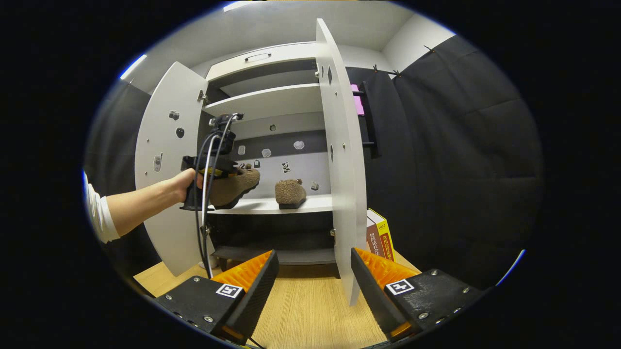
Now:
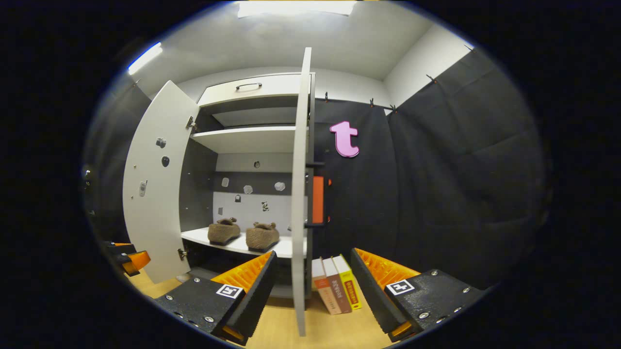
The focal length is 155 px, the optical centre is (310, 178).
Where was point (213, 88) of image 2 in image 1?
[219, 64]
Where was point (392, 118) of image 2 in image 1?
[397, 82]
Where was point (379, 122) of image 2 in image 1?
[385, 85]
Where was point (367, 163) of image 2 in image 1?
[378, 121]
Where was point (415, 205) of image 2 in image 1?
[430, 160]
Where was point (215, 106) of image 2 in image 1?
[224, 79]
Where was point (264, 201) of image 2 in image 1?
[284, 163]
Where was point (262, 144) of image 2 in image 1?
[278, 106]
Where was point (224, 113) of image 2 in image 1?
[234, 84]
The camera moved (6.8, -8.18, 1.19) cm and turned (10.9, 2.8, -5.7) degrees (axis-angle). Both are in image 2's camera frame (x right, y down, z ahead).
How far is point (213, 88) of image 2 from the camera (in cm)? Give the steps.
Same point in image 1: (219, 64)
Lens distortion: too large to triangulate
Depth: about 49.3 cm
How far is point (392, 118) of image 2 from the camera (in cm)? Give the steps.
Same point in image 1: (397, 82)
Lens distortion: too large to triangulate
Depth: about 93.1 cm
